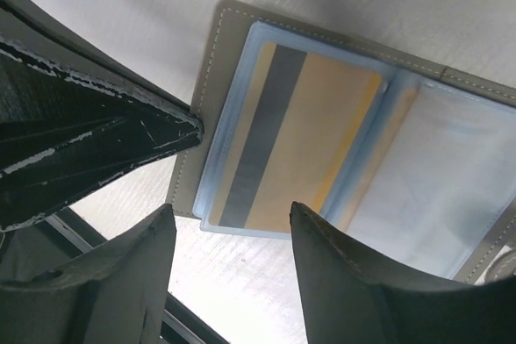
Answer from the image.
the grey card holder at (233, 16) ahead of fingertips along the gripper's axis: 5 cm.
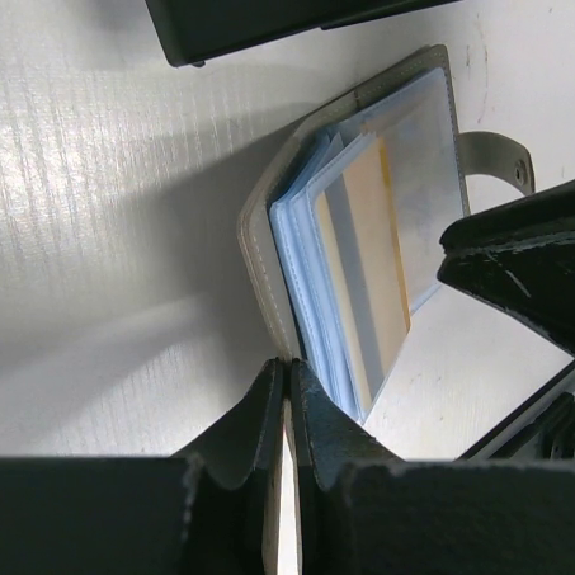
the card holder at (406, 104) ahead of fingertips along the gripper's axis: 10 cm.
